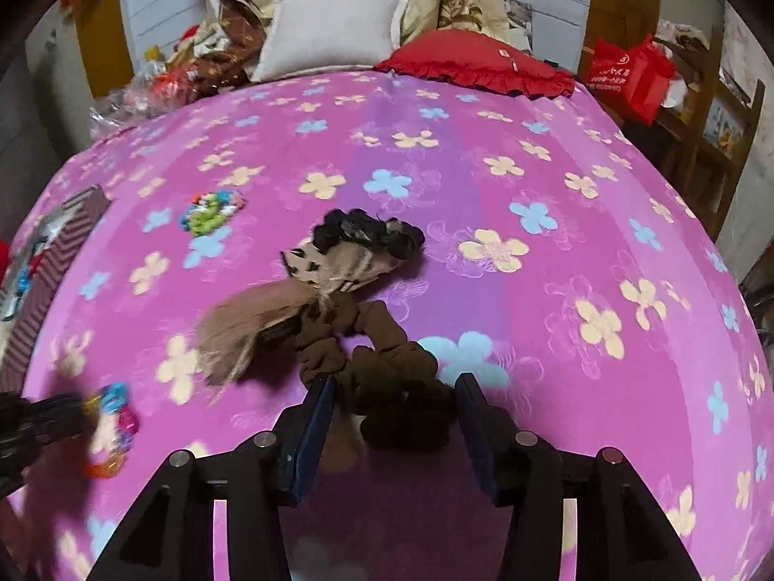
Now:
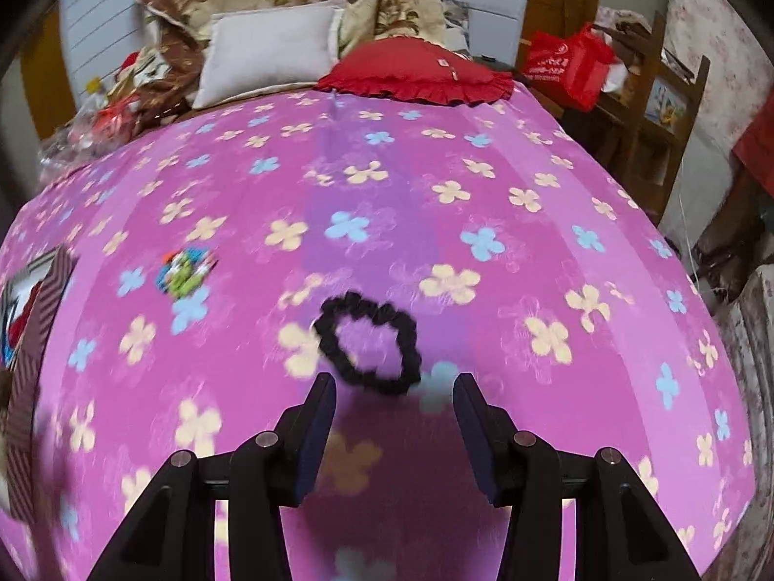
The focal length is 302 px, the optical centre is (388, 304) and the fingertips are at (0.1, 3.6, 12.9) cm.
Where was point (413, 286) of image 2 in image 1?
[452, 247]
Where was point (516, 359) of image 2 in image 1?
[562, 344]
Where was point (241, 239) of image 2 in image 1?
[274, 186]
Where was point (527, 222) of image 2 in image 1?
[582, 206]
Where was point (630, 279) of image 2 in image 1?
[686, 284]
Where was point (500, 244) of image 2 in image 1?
[552, 220]
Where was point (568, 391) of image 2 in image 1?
[617, 391]
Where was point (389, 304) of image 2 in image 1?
[422, 260]
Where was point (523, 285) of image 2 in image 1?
[574, 265]
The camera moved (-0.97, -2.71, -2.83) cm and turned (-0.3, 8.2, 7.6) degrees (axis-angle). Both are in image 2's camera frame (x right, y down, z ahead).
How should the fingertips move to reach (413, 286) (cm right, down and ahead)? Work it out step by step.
Same point in image 1: (452, 247)
Lens distortion: small
Corrected for the turn = (452, 247) rotated by (0.3, -8.2, -7.6) degrees = (400, 241)
Disparity in y = 241 − 286 = -45 px
Pixels from centre = 241 − 304 = -63 px
Depth = (focal length × move down − pixels from centre × move ahead) ÷ disparity = (302 × (-2.71) − (-63) × (-2.83)) ÷ (-45) = (-818.42 − 178.29) ÷ (-45) = -996.71 ÷ (-45) = 22.1 cm
Right of the camera = (x − centre x) × depth ÷ focal length = (413 − 388) × 22.1 ÷ 302 = 1.8 cm
Down from the camera = (y − centre y) × depth ÷ focal length = (286 − 304) × 22.1 ÷ 302 = -1.3 cm
Offset = (right, down, depth) − fingertips = (1.8, -1.3, 22.1) − (0.1, 3.6, 12.9) = (1.7, -4.9, 9.2) cm
Would closing now pinch that exact spot? no
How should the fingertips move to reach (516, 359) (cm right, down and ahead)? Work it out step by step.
Same point in image 1: (562, 344)
Lens distortion: too large to triangulate
Estimated depth ≈ 18.2 cm
Right of the camera ≈ 8.4 cm
Down from the camera ≈ 3.6 cm
Offset = (right, down, depth) − fingertips = (8.4, 3.6, 18.2) − (0.1, 3.6, 12.9) = (8.3, 0.0, 5.3) cm
Would closing now pinch that exact spot? no
